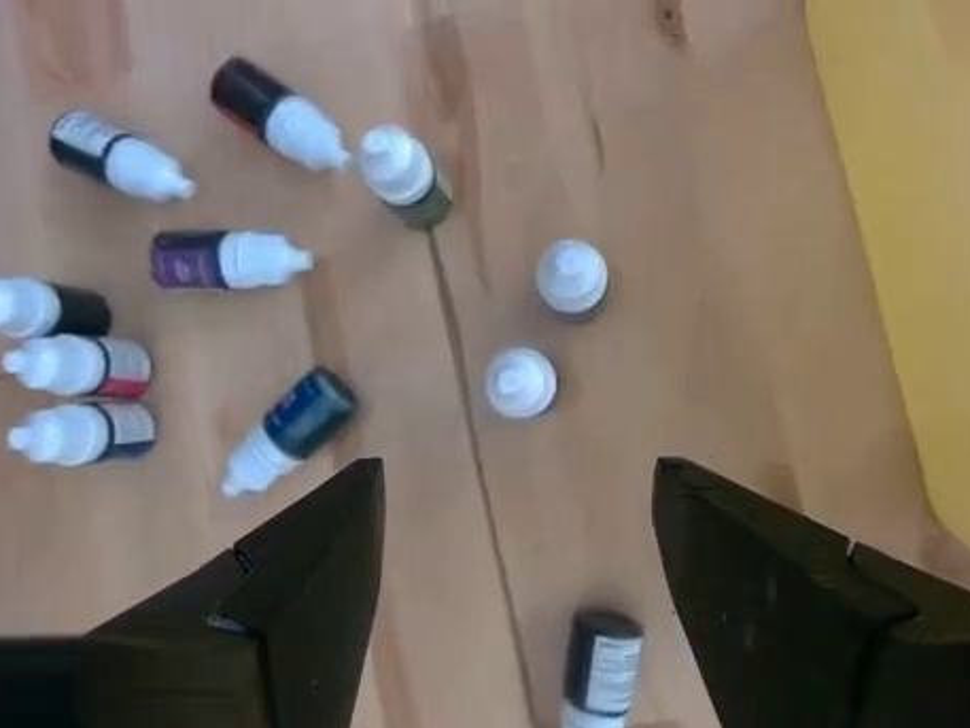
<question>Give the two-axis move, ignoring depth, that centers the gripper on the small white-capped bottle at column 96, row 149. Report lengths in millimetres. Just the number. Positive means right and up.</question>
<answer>[-126, +47]</answer>
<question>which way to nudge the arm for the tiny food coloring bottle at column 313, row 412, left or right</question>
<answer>left</answer>
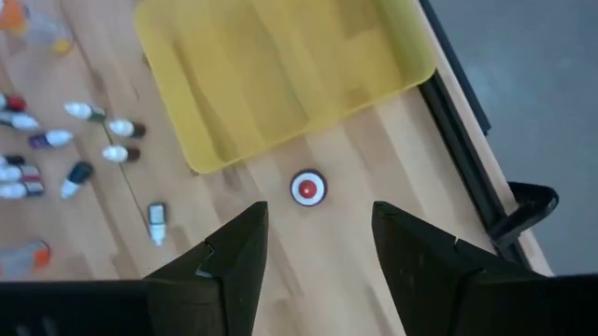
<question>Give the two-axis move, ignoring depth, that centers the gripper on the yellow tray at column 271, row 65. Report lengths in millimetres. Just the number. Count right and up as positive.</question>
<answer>[-41, +41]</answer>
